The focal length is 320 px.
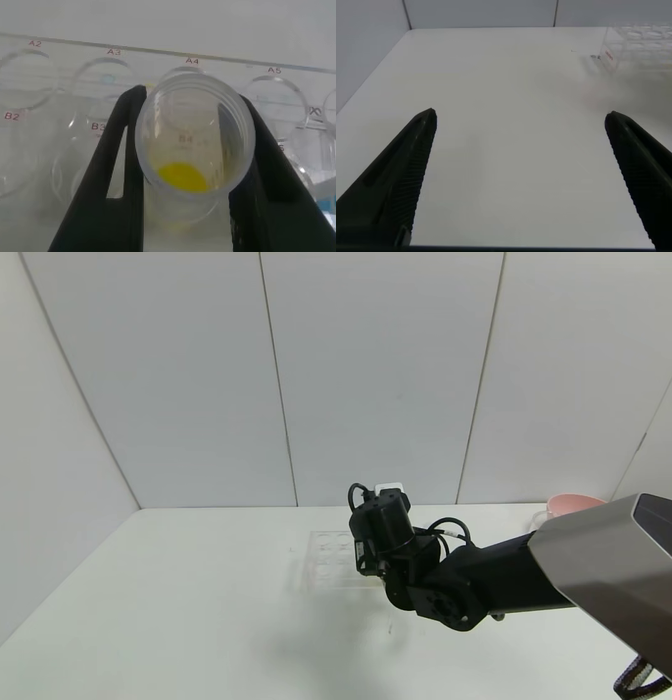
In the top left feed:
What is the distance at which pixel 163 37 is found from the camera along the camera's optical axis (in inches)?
9.21

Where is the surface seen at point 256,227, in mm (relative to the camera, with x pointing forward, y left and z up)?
(74, -20, -23)

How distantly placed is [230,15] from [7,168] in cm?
19.1

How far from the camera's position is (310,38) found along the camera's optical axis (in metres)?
0.240

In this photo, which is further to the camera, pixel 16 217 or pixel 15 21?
pixel 15 21

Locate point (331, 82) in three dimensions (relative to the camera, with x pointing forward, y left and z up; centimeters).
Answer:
(22.6, -11.5, 3.1)

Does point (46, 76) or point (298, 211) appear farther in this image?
point (46, 76)

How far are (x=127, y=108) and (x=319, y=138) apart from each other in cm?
14.9

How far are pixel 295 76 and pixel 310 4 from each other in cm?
7.3

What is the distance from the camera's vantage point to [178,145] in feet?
0.354

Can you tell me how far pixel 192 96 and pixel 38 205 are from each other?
0.426 ft

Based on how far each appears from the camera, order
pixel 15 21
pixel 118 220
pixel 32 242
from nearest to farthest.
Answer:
pixel 118 220 < pixel 32 242 < pixel 15 21

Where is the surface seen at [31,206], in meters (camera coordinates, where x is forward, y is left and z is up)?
(0.182, 0.079, -0.046)

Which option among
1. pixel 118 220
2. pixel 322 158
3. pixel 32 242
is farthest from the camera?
pixel 322 158

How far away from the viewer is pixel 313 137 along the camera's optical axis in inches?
8.13

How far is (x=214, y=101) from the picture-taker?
9.8 centimetres

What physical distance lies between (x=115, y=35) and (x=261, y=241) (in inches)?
7.68

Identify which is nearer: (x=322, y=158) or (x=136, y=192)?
(x=136, y=192)

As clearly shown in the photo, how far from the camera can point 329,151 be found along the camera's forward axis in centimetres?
20.3

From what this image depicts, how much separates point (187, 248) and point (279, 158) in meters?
0.112

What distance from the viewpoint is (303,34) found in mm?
241

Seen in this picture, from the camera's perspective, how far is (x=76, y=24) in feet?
0.767

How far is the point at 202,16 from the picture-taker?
243 millimetres
